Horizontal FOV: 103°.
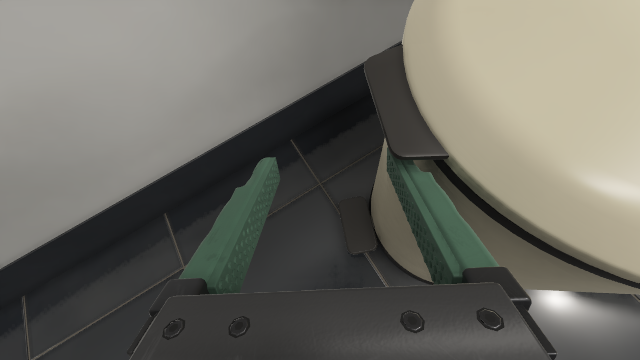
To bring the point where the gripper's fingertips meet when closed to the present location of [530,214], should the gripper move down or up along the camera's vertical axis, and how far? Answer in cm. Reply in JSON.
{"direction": "down", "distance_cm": 2.5}

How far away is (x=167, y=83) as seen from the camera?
32.0cm

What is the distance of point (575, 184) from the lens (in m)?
0.10

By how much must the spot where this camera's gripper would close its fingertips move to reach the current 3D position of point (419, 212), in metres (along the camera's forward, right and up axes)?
(-0.066, 0.032, -0.024)

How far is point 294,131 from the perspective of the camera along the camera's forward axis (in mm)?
537

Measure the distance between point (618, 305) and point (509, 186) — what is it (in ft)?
1.61

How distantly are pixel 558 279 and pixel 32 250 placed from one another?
670 millimetres

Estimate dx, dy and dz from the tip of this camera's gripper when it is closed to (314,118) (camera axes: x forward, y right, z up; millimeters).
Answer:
(371, -19, 119)

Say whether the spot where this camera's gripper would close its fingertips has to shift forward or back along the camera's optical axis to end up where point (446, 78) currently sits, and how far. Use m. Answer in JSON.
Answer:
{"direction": "back", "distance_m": 0.042}

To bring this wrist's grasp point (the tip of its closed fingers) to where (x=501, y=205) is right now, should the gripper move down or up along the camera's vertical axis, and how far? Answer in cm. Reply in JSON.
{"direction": "down", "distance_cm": 2.2}

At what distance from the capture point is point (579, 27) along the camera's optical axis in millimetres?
108

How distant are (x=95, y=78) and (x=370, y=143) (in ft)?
1.42

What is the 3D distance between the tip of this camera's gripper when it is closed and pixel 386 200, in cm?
14.1

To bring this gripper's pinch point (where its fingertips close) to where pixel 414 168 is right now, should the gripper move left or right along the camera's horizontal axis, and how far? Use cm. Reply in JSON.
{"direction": "right", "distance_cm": 4.1}

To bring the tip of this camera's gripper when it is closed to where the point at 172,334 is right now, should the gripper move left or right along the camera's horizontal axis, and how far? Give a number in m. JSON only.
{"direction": "left", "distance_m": 0.040}

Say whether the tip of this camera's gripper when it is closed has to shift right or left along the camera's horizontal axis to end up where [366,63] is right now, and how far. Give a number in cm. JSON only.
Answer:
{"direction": "right", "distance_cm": 2.0}

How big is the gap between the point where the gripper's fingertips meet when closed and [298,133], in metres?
0.40

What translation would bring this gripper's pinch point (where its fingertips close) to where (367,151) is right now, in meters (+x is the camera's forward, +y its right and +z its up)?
(0.357, 0.090, 0.048)

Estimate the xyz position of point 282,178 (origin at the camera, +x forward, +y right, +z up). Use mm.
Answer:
(524, -77, 3)

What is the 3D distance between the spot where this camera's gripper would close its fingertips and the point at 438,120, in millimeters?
68
